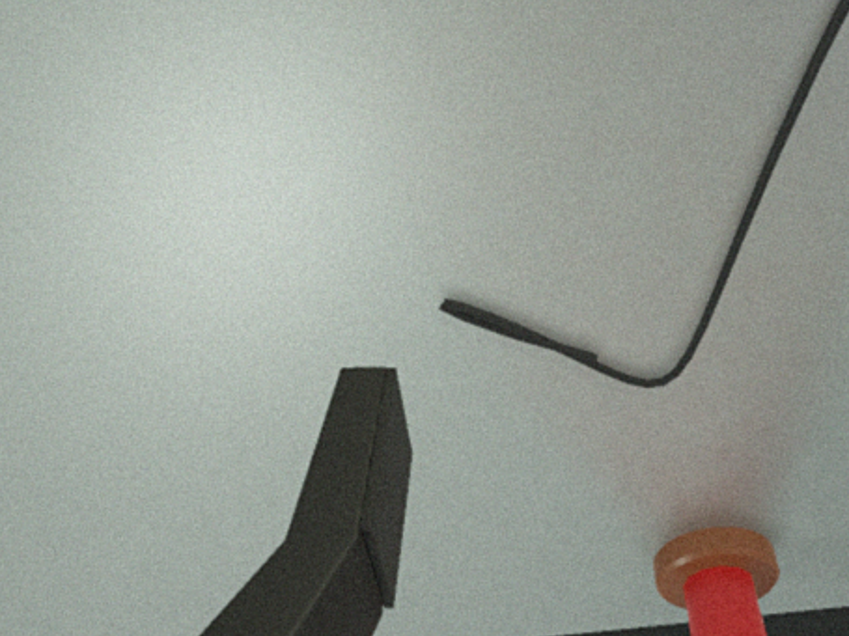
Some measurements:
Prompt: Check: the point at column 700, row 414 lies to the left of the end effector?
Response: No.

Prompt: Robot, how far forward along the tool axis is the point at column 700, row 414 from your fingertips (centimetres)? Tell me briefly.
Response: 21.2 centimetres or so.

